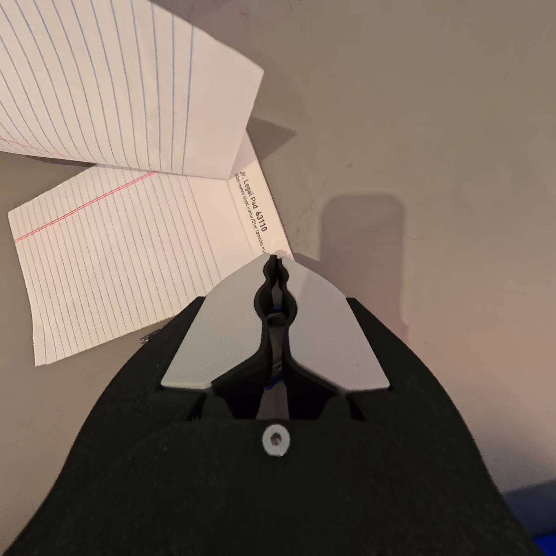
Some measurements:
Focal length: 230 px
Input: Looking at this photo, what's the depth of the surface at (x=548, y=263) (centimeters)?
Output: 12.5 centimeters.
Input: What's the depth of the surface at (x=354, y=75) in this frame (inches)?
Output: 5.8 inches.
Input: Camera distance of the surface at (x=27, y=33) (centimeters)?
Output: 8.7 centimeters.
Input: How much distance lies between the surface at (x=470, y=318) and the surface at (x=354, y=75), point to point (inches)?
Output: 6.4 inches.
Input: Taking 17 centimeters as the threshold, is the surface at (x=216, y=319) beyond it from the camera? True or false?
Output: False.
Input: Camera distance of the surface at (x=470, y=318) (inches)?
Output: 5.1 inches.
